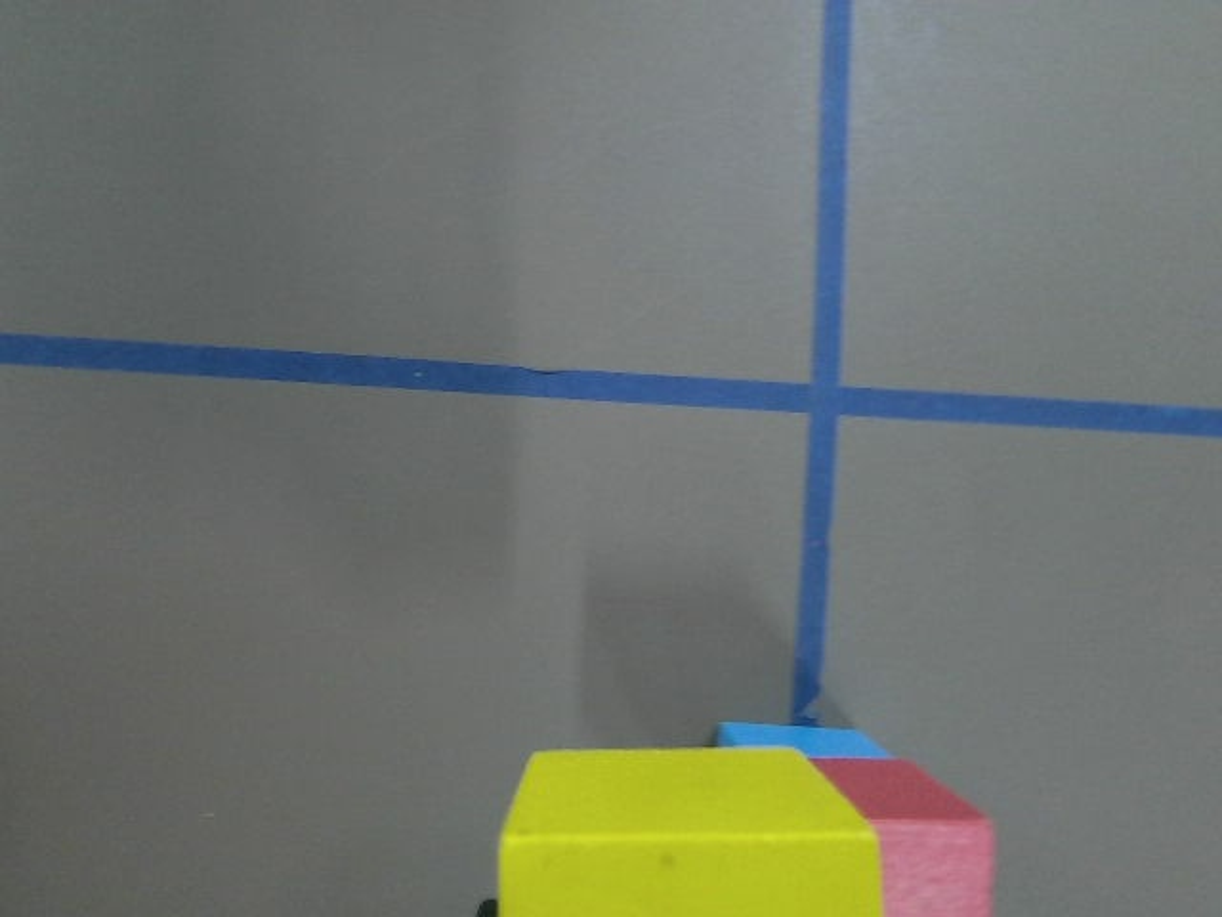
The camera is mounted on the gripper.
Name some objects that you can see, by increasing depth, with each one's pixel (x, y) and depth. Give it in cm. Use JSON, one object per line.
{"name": "red block", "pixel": [936, 849], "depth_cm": 20.2}
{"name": "blue block", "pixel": [810, 742], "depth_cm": 28.5}

